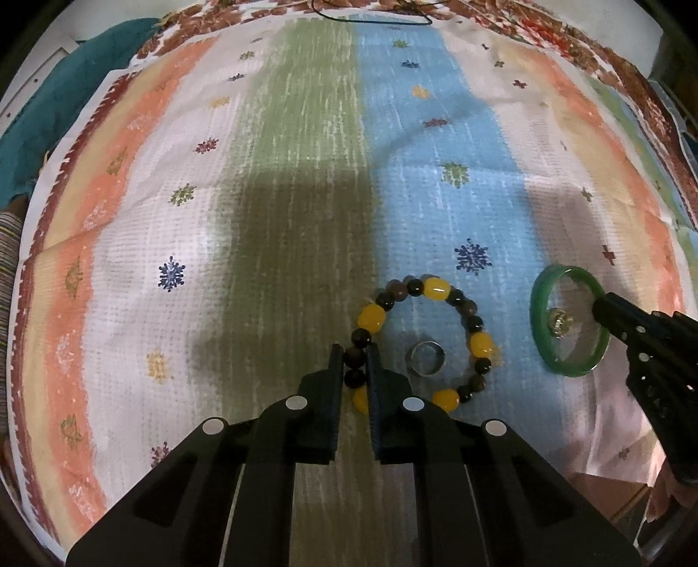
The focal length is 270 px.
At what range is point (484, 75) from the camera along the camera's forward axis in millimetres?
211

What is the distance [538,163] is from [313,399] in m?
0.23

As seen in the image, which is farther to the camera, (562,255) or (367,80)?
(367,80)

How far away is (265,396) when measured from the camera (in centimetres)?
12.1

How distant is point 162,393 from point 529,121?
360 mm

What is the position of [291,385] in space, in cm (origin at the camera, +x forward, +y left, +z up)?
(12.3, 3.1, -4.8)

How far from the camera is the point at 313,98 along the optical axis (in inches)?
7.38

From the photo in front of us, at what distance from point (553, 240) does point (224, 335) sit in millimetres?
219

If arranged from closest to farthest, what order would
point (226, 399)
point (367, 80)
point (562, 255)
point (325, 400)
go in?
point (325, 400)
point (226, 399)
point (562, 255)
point (367, 80)

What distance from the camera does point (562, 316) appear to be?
13.3cm

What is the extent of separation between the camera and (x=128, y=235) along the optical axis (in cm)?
14.7

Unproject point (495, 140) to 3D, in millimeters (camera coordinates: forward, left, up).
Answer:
(170, -114, 119)

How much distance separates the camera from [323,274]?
14.3cm

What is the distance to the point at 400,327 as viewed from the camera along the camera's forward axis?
0.14m

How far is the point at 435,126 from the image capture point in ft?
0.57

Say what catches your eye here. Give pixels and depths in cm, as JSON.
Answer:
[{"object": "striped cloth", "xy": [305, 174], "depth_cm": 16.2}]

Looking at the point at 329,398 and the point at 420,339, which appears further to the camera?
the point at 420,339

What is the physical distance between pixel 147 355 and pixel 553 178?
319mm
